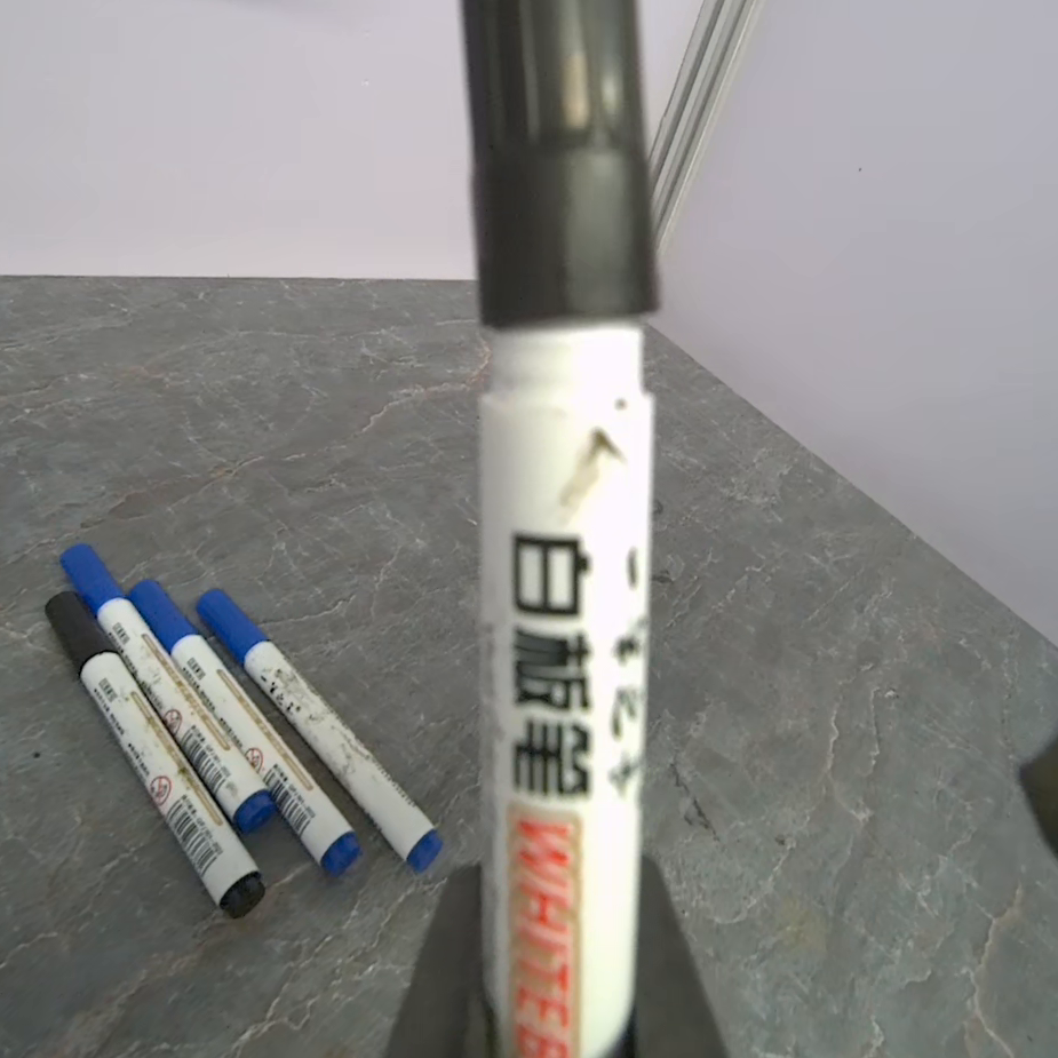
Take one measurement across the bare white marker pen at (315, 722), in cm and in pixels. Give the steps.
Actual size ≈ 13.7 cm
Edges: (204, 593), (434, 860)
Size in pixels = √((434 - 204)² + (860 - 593)²) = 352 px
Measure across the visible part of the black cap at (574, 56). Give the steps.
Actual size ≈ 1.1 cm
Edges: (467, 63), (639, 52)
Size in pixels = √((639 - 467)² + (63 - 52)²) = 172 px
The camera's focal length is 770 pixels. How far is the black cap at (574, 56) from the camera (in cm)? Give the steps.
Depth = focal length · actual size / size in pixels = 770 · 1.1 / 172 = 4.9 cm
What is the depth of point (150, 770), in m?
0.257
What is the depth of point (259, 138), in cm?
53.8
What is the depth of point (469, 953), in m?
0.065
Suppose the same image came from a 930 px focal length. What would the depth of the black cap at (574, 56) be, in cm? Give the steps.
Depth = focal length · actual size / size in pixels = 930 · 1.1 / 172 = 5.9 cm
